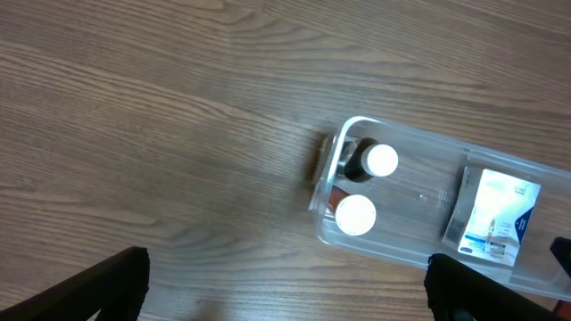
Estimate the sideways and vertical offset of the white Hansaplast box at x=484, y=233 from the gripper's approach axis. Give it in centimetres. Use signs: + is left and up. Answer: (-24.2, -16.2)
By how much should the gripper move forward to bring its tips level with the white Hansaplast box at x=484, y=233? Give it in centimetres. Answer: 20.7
